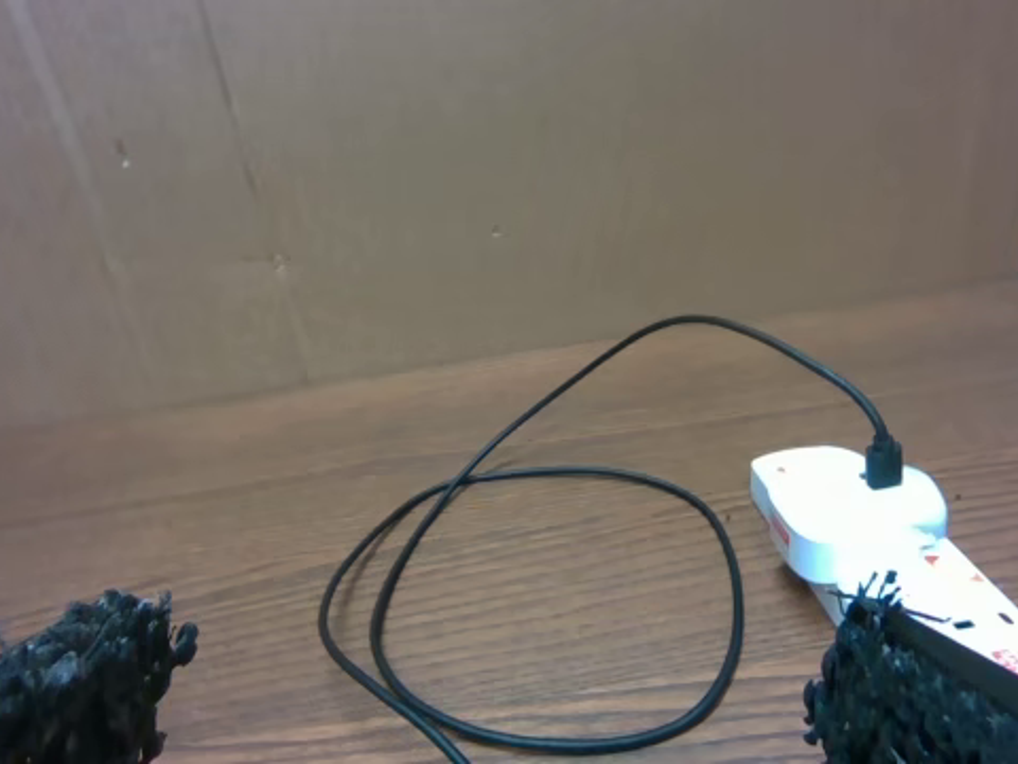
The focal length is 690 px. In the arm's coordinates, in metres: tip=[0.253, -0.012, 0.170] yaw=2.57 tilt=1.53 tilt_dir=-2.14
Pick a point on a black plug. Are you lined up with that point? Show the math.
Black plug: pixel (885, 448)
Going straight down, the gripper lands: below the image
Error right in the image ≈ 0.151 m
Error up in the image ≈ 0.186 m
Image right, in the arm's axes = (cos(yaw), sin(yaw)) = (cos(2.57), sin(2.57)) = (-0.841, 0.541)
Image up, in the arm's axes = (-sin(yaw), cos(yaw)) = (-0.541, -0.841)
Move = error right × image right + error up × image up = 0.151 × (-0.841, 0.541) + 0.186 × (-0.541, -0.841) = (-0.228, -0.075) m
Goal = tip + move = (0.253, -0.012) + (-0.228, -0.075) = (0.025, -0.087) m
Length of the move = √((-0.228)² + (-0.075)²) = 0.240 m
Lined up (within 0.02 m)? 0.240 ≥ 0.02, so no
